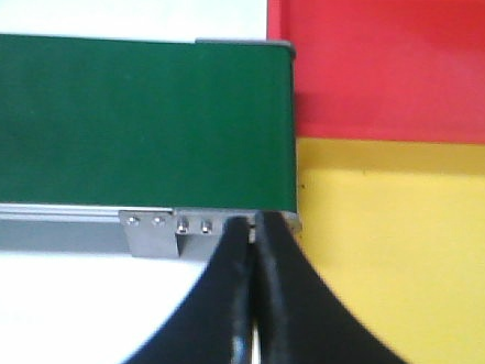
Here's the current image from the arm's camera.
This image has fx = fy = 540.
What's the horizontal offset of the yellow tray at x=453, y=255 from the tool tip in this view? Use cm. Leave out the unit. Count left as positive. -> -14
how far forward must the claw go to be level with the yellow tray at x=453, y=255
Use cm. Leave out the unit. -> 23
